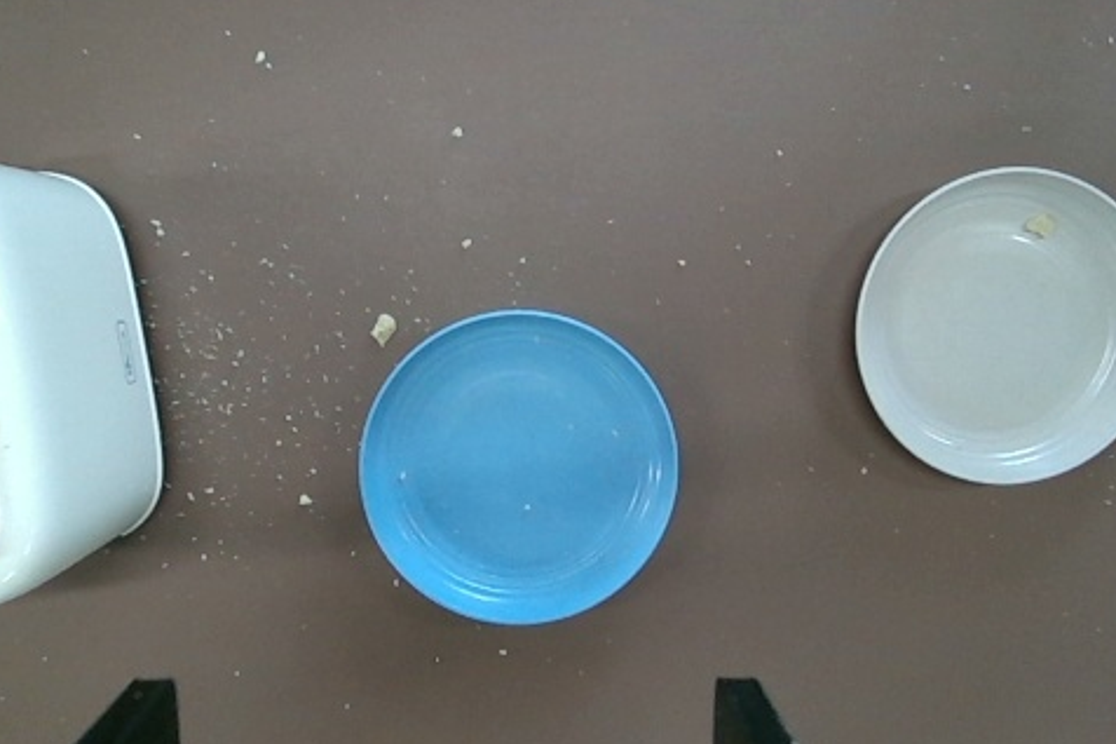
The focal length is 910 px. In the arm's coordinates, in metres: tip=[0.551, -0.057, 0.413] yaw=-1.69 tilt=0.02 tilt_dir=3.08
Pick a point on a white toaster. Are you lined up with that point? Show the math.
White toaster: at (31, 346)
Spot straight below the gripper: (491, 382)
Gap right in the picture ~ -0.217 m
Gap up in the picture ~ 0.040 m
Picture right, in the arm's axes = (cos(yaw), sin(yaw)) = (cos(-1.69), sin(-1.69)) = (-0.119, -0.993)
Picture up, in the arm's axes = (-sin(yaw), cos(yaw)) = (0.993, -0.119)
Move = gap right * picture right + gap up * picture up = -0.217 * (-0.119, -0.993) + 0.040 * (0.993, -0.119) = (0.066, 0.211) m
New position = tip + move = (0.551, -0.057) + (0.066, 0.211) = (0.617, 0.154) m
Length of the move = sqrt(0.066**2 + 0.211**2) = 0.221 m
Lined up (within 0.02 m)? 0.221 >= 0.02, so no
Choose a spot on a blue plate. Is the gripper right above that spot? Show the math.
Blue plate: at (519, 465)
Spot straight below the gripper: (491, 382)
Gap right in the picture ~ 0.017 m
Gap up in the picture ~ -0.054 m
Picture right, in the arm's axes = (cos(yaw), sin(yaw)) = (cos(-1.69), sin(-1.69)) = (-0.119, -0.993)
Picture up, in the arm's axes = (-sin(yaw), cos(yaw)) = (0.993, -0.119)
Move = gap right * picture right + gap up * picture up = 0.017 * (-0.119, -0.993) + (-0.054) * (0.993, -0.119) = (-0.056, -0.010) m
New position = tip + move = (0.551, -0.057) + (-0.056, -0.010) = (0.495, -0.067) m
Length of the move = sqrt((-0.056)**2 + (-0.010)**2) = 0.057 m
Lined up (within 0.02 m)? 0.057 >= 0.02, so no
